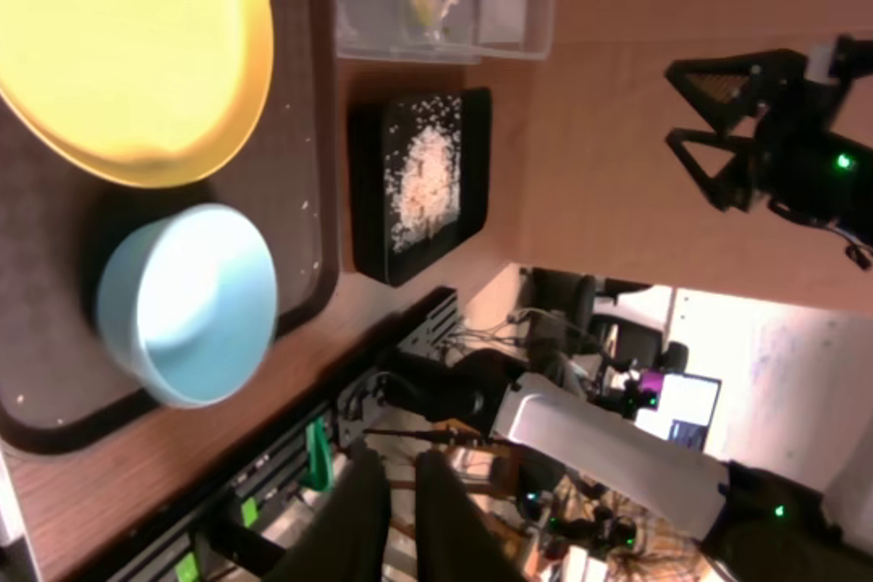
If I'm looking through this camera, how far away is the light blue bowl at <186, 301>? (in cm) 35.9 cm
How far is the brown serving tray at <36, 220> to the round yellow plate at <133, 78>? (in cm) 9.6 cm
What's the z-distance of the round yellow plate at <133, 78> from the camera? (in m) 0.296 m
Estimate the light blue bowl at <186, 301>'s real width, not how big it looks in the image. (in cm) 11.7 cm
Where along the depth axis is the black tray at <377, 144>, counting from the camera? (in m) 0.472 m
